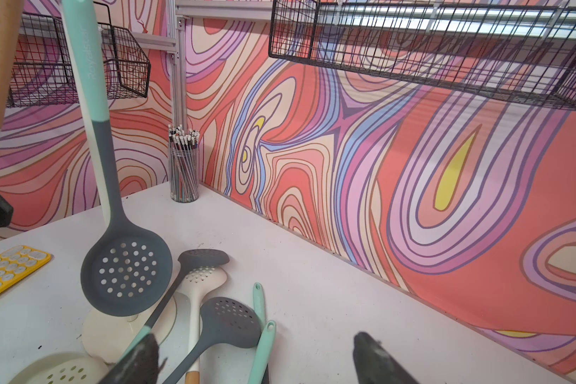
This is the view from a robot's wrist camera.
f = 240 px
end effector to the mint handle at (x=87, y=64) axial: 15 cm.
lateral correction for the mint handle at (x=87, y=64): Left.
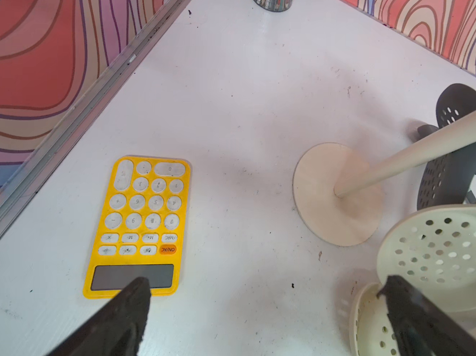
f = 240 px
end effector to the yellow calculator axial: 14 cm.
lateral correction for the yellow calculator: Left.
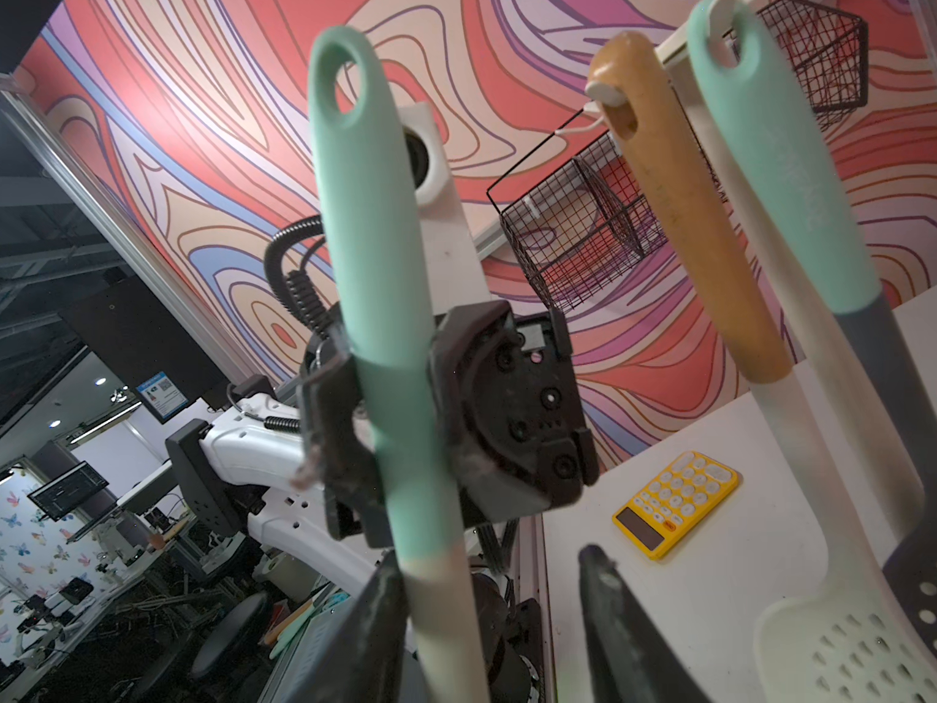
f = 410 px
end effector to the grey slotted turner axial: 6 cm.
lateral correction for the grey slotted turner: Right.
